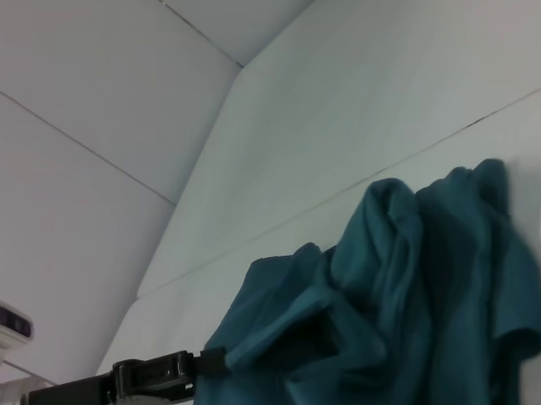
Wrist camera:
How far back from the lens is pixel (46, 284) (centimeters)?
It's about 96.9 cm away.
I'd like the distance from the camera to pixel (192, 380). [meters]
Roughly 0.387 m.
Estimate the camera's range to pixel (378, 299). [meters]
It's about 0.375 m away.
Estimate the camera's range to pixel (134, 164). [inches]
Roughly 42.9 in.
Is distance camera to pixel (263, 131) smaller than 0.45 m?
No
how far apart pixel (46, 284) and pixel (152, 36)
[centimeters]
Around 51.6 cm, point to point.
